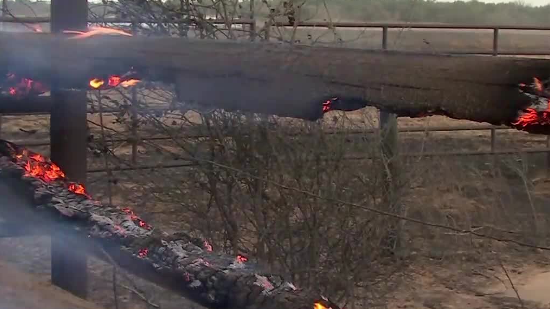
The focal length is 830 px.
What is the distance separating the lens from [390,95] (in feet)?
4.00

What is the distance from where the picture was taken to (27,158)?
222cm

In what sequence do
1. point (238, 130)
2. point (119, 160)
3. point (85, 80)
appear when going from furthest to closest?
point (119, 160) → point (238, 130) → point (85, 80)

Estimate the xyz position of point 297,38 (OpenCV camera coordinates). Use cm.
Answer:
(11, -58, 412)

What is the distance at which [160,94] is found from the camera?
3200 millimetres

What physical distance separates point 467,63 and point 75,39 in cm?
98

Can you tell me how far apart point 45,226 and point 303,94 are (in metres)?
1.05

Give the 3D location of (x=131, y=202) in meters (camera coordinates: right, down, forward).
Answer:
(-0.85, 0.28, 4.86)

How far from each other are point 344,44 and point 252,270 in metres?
1.94

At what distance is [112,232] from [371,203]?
174cm

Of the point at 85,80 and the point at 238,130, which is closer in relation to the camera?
the point at 85,80

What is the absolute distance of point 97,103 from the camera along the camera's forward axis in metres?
3.61

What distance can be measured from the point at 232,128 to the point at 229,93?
5.48 ft

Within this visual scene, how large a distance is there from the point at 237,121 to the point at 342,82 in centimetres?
181

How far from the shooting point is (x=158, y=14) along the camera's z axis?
3.26 m

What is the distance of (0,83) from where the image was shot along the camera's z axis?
6.92 ft

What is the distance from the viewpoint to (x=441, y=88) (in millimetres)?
1176

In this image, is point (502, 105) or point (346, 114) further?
point (346, 114)

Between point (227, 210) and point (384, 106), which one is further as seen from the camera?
point (227, 210)

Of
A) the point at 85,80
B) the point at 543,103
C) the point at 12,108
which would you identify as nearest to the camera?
the point at 543,103

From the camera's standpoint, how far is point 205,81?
1.44 metres

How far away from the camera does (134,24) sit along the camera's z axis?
323 centimetres

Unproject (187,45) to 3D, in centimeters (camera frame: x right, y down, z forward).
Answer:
(-16, -20, 152)
